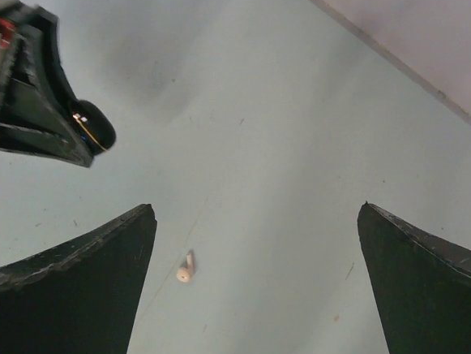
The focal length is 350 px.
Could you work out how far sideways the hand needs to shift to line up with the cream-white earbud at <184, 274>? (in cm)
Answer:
left 8.2
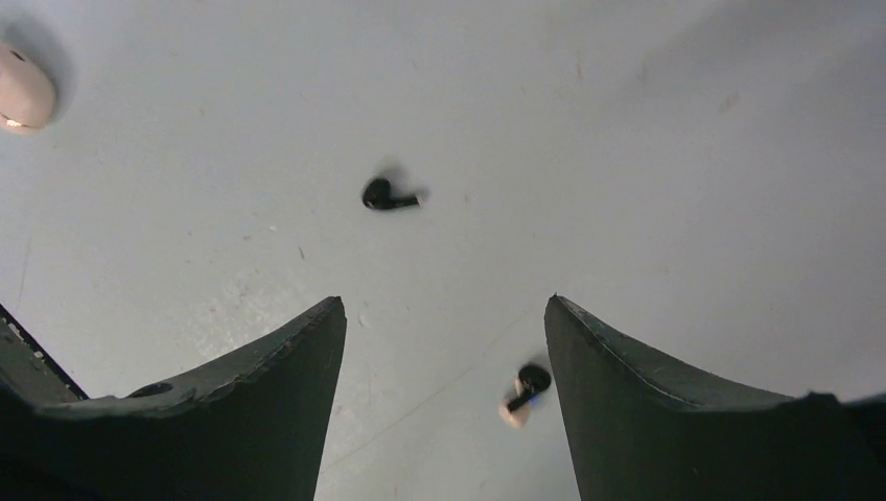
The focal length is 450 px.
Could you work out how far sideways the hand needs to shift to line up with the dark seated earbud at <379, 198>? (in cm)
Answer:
left 3.5
